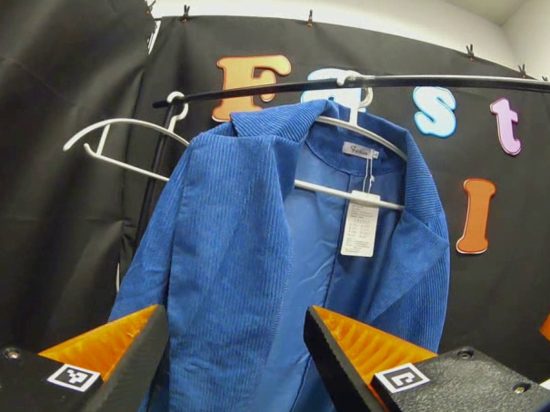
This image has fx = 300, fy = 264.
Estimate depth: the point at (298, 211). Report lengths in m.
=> 0.355m
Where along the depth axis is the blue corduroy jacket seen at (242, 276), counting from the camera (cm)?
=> 26.8cm
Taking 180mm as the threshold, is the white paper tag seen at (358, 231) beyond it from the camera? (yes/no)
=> yes
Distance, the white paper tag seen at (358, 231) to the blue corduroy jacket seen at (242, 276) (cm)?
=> 18.7cm
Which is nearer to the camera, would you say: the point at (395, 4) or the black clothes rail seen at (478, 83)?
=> the black clothes rail seen at (478, 83)
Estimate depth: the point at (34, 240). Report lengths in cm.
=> 51.7cm
